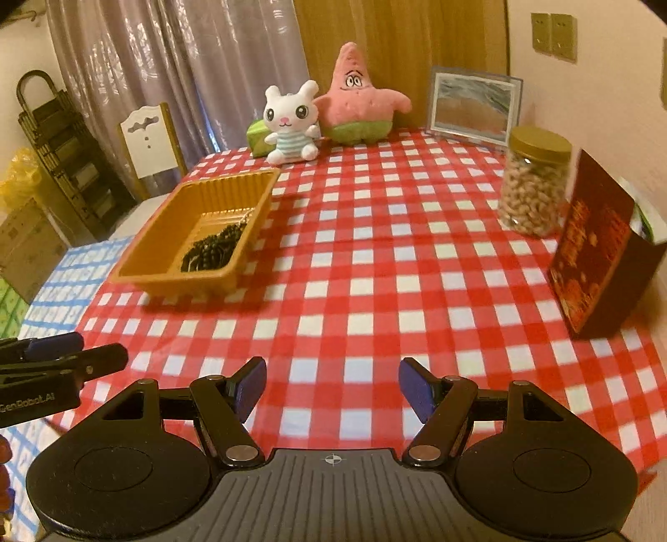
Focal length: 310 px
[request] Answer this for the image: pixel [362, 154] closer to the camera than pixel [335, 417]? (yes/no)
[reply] No
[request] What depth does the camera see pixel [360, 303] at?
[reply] 370 millimetres
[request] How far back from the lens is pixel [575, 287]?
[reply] 267 millimetres
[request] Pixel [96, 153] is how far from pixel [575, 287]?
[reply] 2661 millimetres
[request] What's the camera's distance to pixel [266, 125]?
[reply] 636 millimetres
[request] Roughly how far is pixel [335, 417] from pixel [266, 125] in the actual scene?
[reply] 631 millimetres
